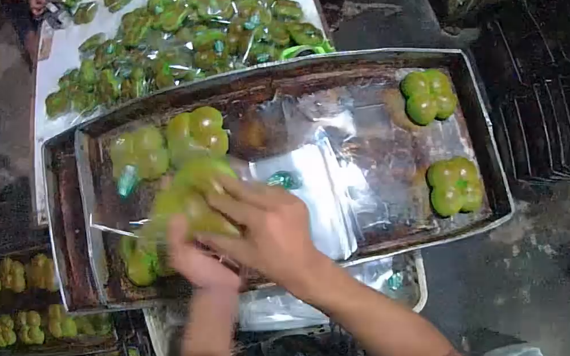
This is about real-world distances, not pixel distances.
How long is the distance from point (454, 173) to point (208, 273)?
53.4 cm

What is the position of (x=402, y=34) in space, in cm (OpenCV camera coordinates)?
(61.2, -76.6, 166.0)

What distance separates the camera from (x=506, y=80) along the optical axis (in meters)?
1.31

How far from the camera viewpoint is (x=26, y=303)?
2.986 feet

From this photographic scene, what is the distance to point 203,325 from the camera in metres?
0.34

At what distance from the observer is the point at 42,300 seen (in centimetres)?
92.4

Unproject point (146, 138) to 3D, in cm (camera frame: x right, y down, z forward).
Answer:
(-27.2, -8.5, 66.2)

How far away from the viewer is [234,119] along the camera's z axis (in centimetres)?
66.6

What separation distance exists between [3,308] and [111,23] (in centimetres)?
120.7

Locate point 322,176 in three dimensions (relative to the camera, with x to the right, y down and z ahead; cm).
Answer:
(6.8, -0.3, 63.8)

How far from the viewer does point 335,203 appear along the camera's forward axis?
0.63m

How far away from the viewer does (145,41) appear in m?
1.05

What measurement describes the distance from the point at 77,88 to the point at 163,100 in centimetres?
74.7

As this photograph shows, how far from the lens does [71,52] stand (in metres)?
1.21

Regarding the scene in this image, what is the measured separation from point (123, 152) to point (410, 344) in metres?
0.61

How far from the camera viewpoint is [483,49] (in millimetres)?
1354
